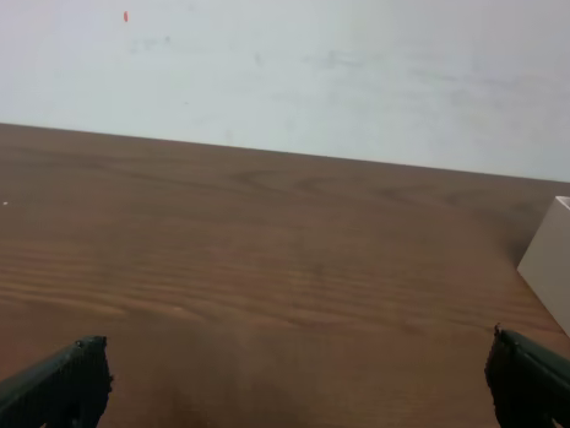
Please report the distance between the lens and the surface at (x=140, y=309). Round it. 32 centimeters
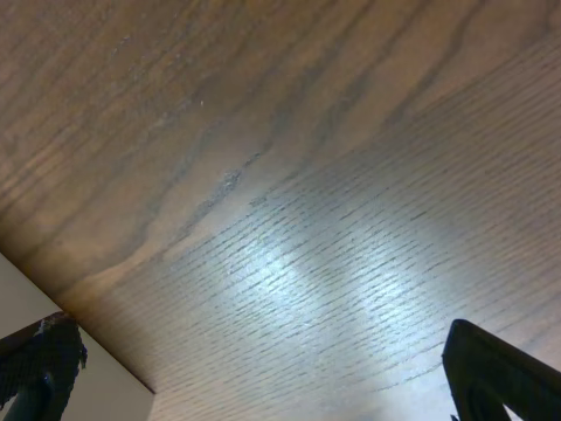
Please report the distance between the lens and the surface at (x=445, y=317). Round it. 24 centimeters
